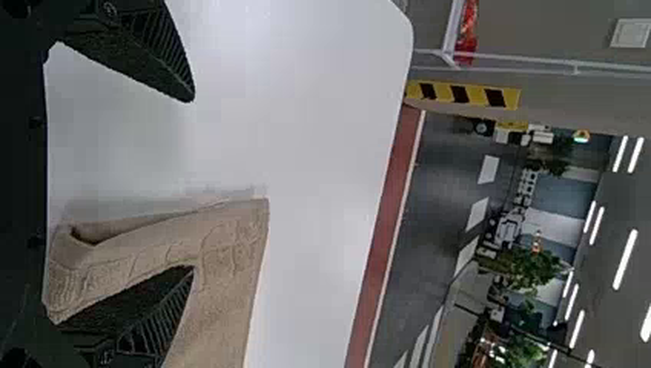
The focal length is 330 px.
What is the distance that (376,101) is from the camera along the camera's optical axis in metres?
0.449

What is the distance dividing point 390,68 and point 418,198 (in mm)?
3294

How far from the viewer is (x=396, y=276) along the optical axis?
11.898ft

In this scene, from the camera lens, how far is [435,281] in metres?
5.162

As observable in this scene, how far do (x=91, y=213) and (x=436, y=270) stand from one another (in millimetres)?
5440

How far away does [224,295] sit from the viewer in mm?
290

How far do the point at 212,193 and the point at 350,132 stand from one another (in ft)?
0.669

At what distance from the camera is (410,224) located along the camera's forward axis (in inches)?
141.77

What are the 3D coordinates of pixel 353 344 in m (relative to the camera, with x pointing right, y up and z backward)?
(0.263, -1.514, -3.094)

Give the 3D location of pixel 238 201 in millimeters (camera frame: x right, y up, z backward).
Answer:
(-73, -16, -281)

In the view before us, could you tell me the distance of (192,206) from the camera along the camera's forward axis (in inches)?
10.21

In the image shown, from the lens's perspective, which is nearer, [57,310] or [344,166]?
[57,310]

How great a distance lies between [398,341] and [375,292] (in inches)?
59.49

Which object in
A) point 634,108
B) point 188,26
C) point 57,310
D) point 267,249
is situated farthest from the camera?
point 634,108

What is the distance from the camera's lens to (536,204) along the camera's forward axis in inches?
529.71

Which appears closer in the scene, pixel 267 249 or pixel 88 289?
pixel 88 289

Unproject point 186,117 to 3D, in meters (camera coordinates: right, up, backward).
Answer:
(-0.099, 0.047, -0.236)

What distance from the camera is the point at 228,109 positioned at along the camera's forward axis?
26.3 cm

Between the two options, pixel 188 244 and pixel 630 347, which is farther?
pixel 630 347

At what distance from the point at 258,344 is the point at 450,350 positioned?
29.741 feet

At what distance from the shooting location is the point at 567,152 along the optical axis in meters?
12.191

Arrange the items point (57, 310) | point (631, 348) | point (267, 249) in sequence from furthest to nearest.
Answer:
point (631, 348) > point (267, 249) > point (57, 310)

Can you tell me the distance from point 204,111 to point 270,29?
0.093 m
